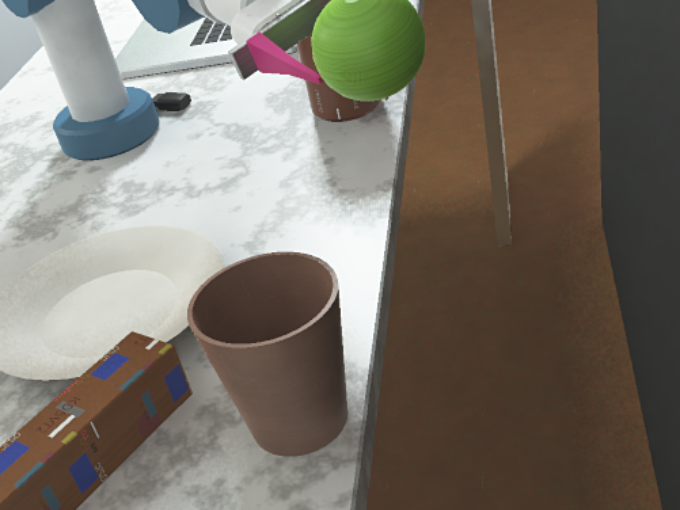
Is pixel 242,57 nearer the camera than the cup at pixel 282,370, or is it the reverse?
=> the cup at pixel 282,370
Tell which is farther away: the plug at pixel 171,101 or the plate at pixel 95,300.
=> the plug
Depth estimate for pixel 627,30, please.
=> approximately 144.5 cm
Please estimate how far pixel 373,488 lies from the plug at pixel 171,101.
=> approximately 91.5 cm
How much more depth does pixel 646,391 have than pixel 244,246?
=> approximately 82.7 cm
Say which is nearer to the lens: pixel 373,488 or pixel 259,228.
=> pixel 259,228
